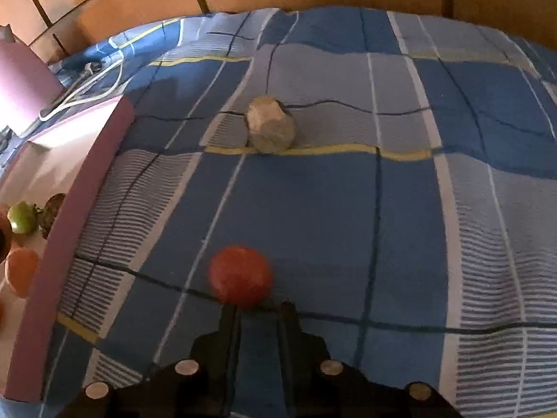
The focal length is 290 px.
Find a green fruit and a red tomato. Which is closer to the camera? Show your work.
Green fruit: pixel (21, 216), depth ≈ 20.7 cm
Red tomato: pixel (239, 273), depth ≈ 12.8 cm
Compare the depths: 12.8 < 20.7
Answer: red tomato
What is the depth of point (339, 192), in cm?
16.4
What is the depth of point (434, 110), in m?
0.17
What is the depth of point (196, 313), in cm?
14.2
